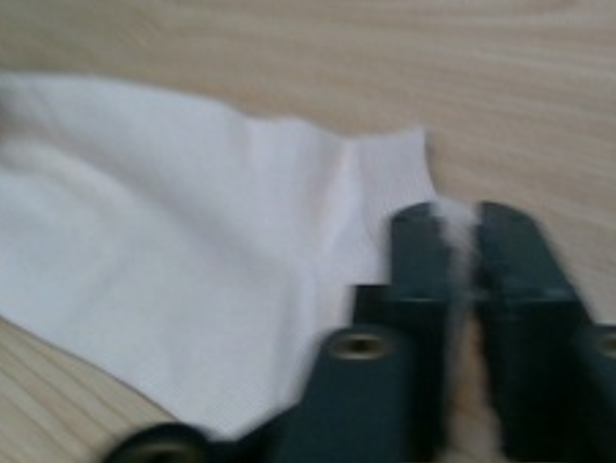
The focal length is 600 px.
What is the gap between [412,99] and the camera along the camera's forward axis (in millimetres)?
170

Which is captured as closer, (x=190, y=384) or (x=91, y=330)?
(x=190, y=384)

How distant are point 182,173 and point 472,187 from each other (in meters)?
0.08

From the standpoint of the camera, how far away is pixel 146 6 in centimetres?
25.2

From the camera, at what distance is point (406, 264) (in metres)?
0.08

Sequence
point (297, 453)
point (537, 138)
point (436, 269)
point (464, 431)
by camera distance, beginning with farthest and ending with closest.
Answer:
point (537, 138) → point (464, 431) → point (436, 269) → point (297, 453)

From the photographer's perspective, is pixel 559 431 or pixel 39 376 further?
pixel 39 376

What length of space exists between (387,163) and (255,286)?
0.155ft

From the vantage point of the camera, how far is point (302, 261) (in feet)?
0.47

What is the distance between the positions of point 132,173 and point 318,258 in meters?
0.07

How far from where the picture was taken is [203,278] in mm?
161

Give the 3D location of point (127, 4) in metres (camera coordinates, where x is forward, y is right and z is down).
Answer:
(0.258, -0.073, -0.094)

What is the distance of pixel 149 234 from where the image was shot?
179 mm

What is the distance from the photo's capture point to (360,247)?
13.7 centimetres

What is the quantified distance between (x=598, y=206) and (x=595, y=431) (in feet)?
0.27

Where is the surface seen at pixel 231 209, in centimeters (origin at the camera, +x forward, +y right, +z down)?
(16.6, -2.0, -0.6)

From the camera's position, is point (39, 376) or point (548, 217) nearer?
point (548, 217)

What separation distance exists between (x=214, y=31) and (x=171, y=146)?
0.06m

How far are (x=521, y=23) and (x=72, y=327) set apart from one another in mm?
154

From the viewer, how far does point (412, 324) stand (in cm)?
7.4

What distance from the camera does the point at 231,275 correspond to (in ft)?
0.51

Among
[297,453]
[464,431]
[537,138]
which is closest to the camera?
[297,453]

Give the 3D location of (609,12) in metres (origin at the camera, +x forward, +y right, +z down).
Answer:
(0.159, 0.087, -0.064)
